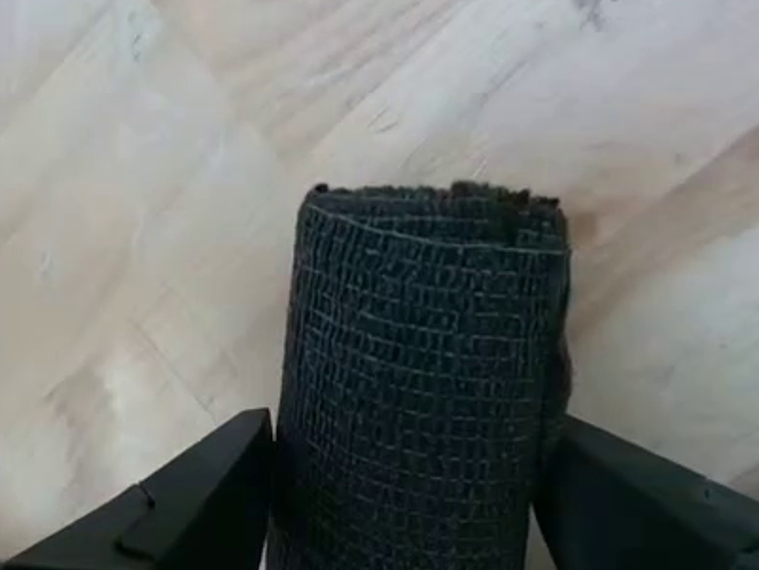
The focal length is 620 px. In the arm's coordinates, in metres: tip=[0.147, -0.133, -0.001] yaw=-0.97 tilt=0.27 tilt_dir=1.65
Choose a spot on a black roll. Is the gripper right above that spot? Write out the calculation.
Black roll: pixel (423, 408)
Going straight down, the gripper lands at: (398, 425)
Gap right in the picture ≈ 0.007 m
Gap up in the picture ≈ 0.011 m
Picture right, in the arm's axes = (cos(yaw), sin(yaw)) = (cos(-0.97), sin(-0.97)) = (0.565, -0.825)
Picture up, in the arm's axes = (-sin(yaw), cos(yaw)) = (0.825, 0.565)
Move = gap right × picture right + gap up × picture up = 0.007 × (0.565, -0.825) + 0.011 × (0.825, 0.565) = (0.013, 0.000) m
New position = tip + move = (0.147, -0.133) + (0.013, 0.000) = (0.160, -0.133) m
Distance to move = √(0.013² + 0.000²) = 0.013 m
Lined up (within 0.02 m)? 0.013 < 0.02, so yes
